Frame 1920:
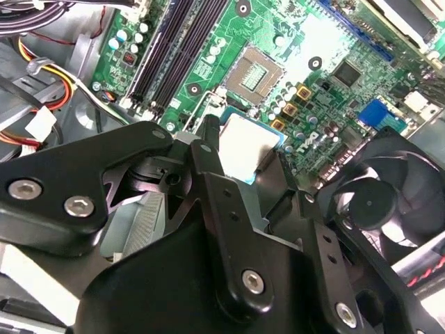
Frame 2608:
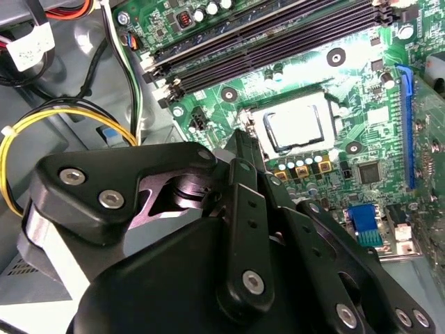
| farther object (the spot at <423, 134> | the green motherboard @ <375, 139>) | The green motherboard @ <375, 139>. |
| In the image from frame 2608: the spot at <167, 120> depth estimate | 24cm. |
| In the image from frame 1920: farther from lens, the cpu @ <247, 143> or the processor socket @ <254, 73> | The processor socket. |
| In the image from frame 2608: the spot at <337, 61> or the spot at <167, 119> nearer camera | The spot at <337, 61>. |
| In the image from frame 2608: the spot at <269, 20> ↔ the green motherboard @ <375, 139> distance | 12cm. |
